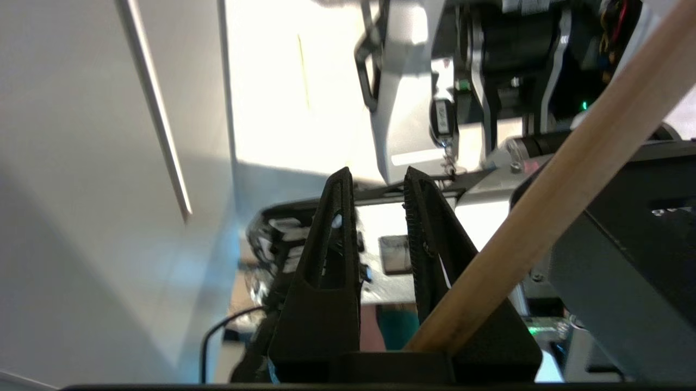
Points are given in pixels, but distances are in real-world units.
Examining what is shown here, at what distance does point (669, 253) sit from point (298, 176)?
114.1 cm

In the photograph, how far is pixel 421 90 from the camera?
697 millimetres

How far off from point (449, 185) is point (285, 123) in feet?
2.768

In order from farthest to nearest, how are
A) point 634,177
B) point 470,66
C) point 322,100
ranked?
1. point 322,100
2. point 470,66
3. point 634,177

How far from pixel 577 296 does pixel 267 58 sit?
897 mm

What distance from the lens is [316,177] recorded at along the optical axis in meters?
1.295

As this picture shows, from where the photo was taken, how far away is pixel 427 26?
0.599 m

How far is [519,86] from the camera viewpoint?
0.723 m

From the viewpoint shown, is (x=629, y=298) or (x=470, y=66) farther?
(x=470, y=66)

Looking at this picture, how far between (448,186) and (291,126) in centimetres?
84.4

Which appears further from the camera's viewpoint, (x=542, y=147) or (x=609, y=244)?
(x=542, y=147)

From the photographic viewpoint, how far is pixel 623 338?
0.889 ft

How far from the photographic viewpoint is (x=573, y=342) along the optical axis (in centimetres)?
38.5

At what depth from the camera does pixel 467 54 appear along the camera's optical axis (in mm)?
681

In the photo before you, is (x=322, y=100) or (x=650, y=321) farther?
(x=322, y=100)

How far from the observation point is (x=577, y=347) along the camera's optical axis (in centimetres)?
38.5

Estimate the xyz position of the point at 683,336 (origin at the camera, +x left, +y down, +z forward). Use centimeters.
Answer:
(-20.8, 8.4, 21.5)

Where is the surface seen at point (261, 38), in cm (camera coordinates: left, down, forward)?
(21.8, -41.9, 91.3)

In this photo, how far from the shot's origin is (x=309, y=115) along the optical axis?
42.90 inches

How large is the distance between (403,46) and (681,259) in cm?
52.1

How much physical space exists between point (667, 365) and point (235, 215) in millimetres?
1381

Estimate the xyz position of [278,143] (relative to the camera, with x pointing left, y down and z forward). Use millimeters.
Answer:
(226, -190, 1184)

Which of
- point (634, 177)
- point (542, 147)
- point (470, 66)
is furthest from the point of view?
point (470, 66)
